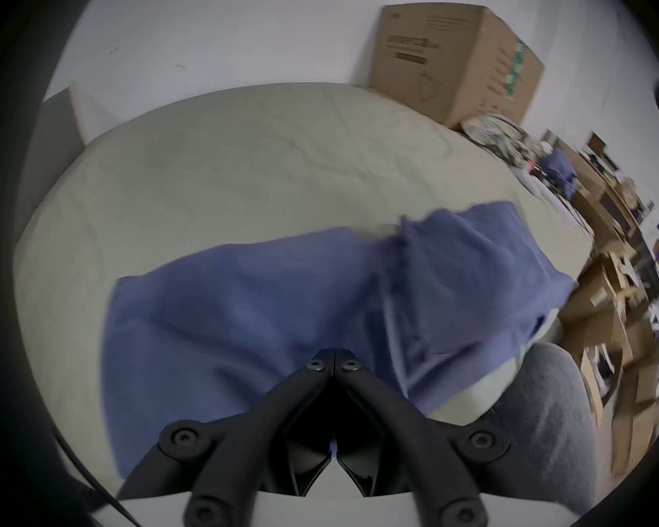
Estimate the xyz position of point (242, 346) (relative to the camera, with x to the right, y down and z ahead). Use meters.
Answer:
(-0.057, 0.055, 0.129)

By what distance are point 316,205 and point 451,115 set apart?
66.9 cm

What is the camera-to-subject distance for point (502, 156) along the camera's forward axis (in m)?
0.47

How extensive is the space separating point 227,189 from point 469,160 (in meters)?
0.45

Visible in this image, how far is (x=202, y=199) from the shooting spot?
0.20 meters

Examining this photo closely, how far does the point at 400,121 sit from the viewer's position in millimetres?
433

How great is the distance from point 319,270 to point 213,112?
1.724 ft

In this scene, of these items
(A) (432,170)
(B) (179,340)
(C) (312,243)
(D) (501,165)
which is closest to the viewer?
(B) (179,340)

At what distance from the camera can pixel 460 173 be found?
0.30m

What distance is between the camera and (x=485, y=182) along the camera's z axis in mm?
305

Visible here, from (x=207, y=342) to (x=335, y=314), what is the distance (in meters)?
0.09

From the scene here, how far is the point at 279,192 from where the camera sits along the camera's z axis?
21.9 cm

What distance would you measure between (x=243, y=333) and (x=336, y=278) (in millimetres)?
78

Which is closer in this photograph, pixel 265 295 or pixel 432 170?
pixel 265 295

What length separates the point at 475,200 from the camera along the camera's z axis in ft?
0.85

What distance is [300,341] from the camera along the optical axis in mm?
138

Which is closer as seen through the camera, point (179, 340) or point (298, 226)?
point (179, 340)

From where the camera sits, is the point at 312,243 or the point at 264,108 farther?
the point at 264,108

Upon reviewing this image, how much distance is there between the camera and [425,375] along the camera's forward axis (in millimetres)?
124

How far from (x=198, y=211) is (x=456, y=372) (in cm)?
27.0

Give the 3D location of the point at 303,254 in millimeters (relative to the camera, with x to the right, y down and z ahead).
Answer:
(-20, -7, 168)

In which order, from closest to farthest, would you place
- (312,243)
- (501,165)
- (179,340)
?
(179,340)
(312,243)
(501,165)

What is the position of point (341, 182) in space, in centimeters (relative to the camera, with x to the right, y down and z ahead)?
(1.3, -9.4, 23.9)
